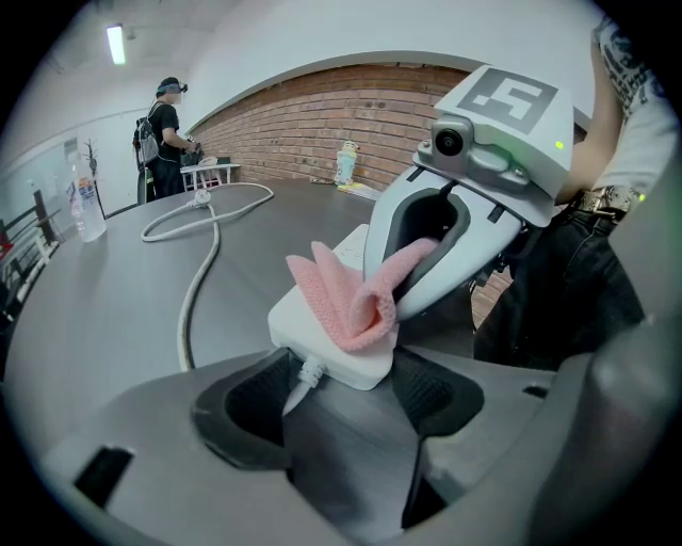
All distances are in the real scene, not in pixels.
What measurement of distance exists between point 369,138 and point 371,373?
0.960 metres

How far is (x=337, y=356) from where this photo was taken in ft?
0.286

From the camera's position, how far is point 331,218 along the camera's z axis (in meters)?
0.347

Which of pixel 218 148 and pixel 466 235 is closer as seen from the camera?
pixel 466 235

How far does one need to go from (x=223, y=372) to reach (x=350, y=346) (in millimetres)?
75

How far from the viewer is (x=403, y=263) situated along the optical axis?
0.101 m

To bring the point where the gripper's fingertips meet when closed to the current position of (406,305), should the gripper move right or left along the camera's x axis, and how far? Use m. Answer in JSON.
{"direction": "right", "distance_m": 0.035}

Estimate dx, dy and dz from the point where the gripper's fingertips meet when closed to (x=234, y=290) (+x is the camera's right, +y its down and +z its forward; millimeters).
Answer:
(-114, -34, 32)

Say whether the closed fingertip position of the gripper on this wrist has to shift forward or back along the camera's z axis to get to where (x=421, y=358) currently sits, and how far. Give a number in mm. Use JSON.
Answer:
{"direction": "back", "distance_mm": 58}

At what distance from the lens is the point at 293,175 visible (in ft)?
3.458

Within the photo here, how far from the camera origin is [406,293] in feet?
0.340

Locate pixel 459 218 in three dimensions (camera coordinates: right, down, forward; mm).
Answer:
(86, -39, 99)

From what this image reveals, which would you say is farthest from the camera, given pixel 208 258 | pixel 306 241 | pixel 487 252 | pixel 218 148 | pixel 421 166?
pixel 218 148

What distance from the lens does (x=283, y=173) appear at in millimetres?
1097

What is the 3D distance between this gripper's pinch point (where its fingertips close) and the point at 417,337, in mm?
68

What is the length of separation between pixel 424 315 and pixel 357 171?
870 millimetres

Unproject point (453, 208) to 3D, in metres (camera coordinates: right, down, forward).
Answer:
(0.085, -0.048, 0.104)

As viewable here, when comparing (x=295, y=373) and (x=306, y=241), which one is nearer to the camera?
(x=295, y=373)

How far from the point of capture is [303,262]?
0.124 m

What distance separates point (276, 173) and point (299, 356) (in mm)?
1446

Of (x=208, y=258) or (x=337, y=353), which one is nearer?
(x=337, y=353)

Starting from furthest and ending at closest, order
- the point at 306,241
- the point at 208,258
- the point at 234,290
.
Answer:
the point at 306,241, the point at 208,258, the point at 234,290

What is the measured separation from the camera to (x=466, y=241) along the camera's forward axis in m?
0.095

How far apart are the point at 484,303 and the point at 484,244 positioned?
87.8cm

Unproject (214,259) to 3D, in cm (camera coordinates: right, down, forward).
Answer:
(-16.0, -1.5, 17.1)

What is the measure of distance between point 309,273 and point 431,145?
0.151 meters

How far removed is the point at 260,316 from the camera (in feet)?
0.418
